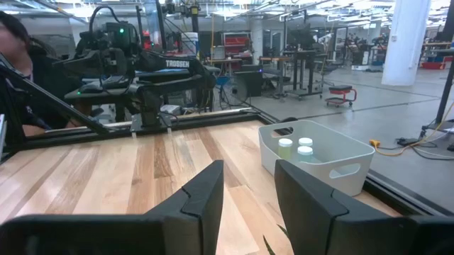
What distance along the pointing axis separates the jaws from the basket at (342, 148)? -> approx. 31.0 centimetres
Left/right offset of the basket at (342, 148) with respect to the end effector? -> 21.4 centimetres right
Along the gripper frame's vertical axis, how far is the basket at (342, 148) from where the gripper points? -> 13.7 centimetres down
